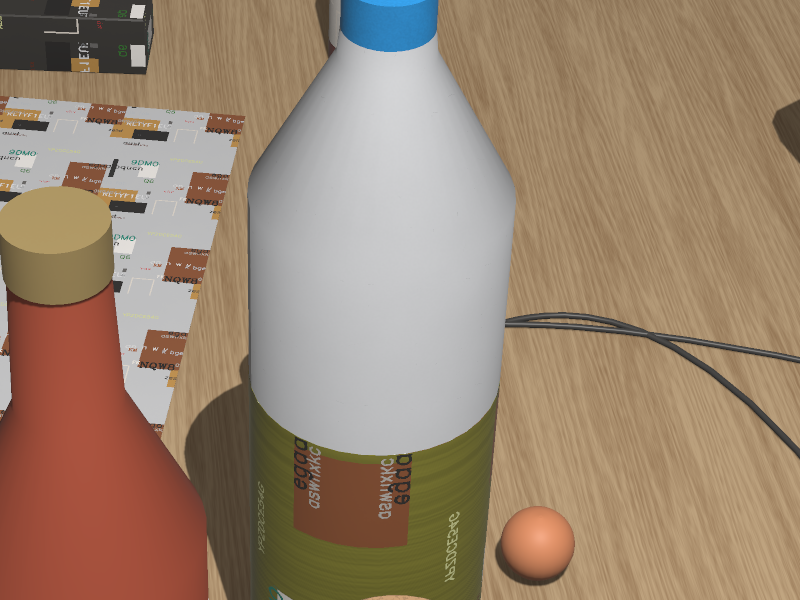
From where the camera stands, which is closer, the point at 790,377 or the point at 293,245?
the point at 293,245

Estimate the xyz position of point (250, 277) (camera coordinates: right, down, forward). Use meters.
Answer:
(-0.050, -0.007, 0.702)

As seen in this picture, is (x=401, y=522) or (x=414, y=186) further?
(x=401, y=522)

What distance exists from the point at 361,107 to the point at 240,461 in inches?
12.27

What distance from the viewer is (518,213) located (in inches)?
42.46

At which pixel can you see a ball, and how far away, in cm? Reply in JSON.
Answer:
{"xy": [537, 543], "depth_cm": 85.9}

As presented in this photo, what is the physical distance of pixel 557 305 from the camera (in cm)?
102.2

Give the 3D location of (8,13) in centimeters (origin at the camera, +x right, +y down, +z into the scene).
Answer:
(-21.1, -15.4, 114.3)

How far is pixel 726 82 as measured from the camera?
1.182 metres

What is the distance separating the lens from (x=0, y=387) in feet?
3.149

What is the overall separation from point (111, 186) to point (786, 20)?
41.6 cm

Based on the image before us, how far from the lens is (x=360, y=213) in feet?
2.154

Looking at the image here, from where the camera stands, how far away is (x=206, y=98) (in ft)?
3.771

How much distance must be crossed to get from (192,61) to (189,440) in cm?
31.0

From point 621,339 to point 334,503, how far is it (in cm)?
31.1

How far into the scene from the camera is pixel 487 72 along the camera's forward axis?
118.0cm

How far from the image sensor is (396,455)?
0.709m

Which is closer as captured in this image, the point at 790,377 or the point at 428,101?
the point at 428,101
